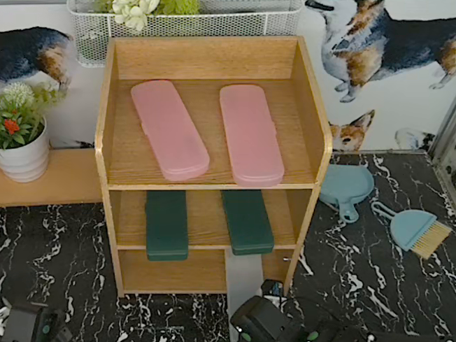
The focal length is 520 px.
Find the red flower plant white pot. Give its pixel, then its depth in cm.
(15, 129), 99.4 cm
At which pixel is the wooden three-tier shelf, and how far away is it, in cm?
(296, 112), 86.2 cm
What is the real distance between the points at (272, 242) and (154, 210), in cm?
20.5
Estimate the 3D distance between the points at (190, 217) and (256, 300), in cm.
22.9
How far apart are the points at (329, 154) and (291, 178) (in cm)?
7.0
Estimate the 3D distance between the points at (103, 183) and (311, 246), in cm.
52.3
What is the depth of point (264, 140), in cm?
79.2
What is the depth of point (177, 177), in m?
0.766
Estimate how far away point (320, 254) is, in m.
1.074
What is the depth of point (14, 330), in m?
0.648
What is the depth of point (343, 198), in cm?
114.9
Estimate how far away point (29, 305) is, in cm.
66.9
